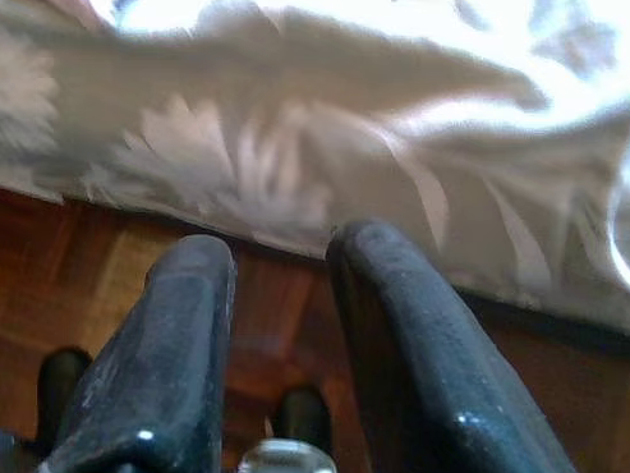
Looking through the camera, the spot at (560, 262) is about 0.301 m away.
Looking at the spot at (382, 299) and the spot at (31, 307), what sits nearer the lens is the spot at (382, 299).
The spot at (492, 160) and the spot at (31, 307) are 0.645 m apart.
